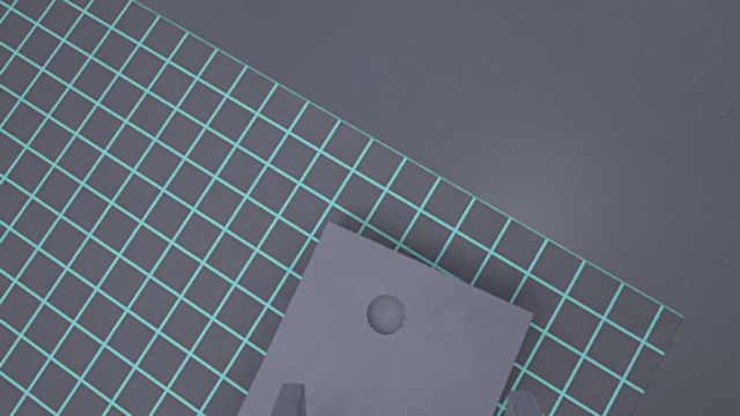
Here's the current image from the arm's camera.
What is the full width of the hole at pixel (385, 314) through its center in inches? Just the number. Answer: 1
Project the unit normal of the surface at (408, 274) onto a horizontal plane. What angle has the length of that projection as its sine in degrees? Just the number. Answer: 0
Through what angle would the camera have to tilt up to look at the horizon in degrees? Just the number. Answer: 80
